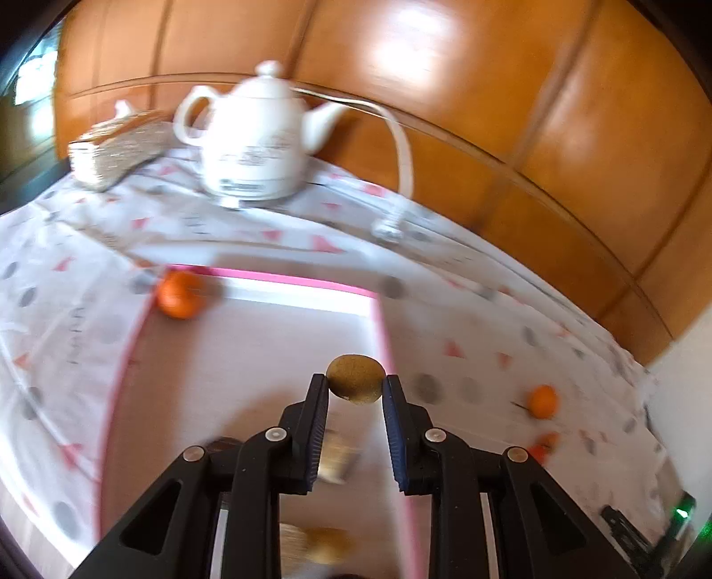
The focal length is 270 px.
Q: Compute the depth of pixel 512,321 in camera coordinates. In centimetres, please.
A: 33.1
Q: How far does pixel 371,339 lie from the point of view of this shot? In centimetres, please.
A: 22.4
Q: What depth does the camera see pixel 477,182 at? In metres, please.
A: 0.362
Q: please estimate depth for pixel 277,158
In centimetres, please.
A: 28.1
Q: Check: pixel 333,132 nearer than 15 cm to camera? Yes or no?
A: No.
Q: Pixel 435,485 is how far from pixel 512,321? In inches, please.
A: 13.2
